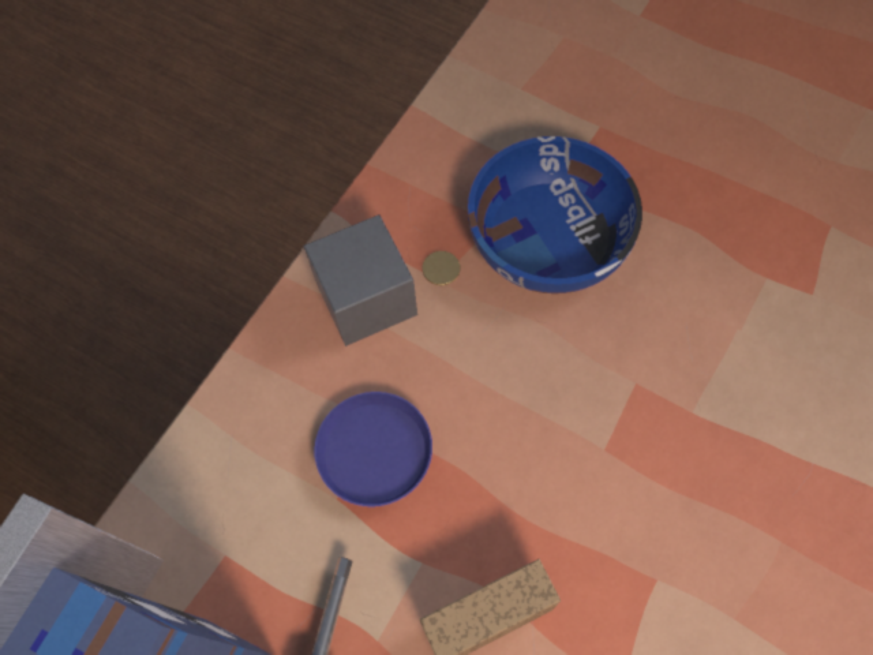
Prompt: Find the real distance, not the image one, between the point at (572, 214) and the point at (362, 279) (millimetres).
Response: 155

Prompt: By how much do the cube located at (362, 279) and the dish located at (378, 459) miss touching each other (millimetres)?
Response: 37

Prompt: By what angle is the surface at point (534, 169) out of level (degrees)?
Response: 58

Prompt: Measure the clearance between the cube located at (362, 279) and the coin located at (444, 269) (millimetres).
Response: 15

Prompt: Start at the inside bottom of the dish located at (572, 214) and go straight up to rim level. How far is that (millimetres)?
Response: 30

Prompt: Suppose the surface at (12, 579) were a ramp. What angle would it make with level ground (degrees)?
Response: 79

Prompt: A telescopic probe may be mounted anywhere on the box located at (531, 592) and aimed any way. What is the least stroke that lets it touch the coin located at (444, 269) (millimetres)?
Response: 185

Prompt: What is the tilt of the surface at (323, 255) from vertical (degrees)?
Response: 90

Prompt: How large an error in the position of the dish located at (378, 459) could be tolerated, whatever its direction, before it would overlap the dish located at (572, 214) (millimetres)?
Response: 96

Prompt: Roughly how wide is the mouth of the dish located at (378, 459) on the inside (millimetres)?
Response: 66

